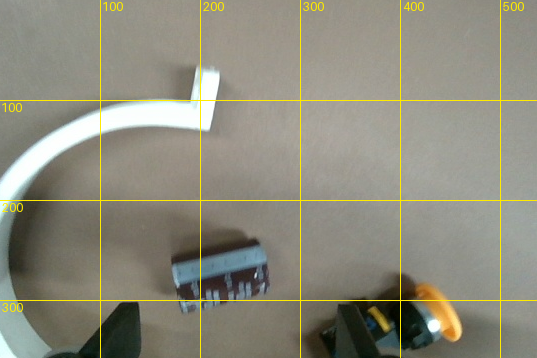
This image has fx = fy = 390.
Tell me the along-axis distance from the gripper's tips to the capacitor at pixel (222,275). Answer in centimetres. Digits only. 2.3
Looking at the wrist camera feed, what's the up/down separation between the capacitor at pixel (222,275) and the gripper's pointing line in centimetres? 1.7 up
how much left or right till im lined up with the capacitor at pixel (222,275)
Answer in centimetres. 0.9 to the left
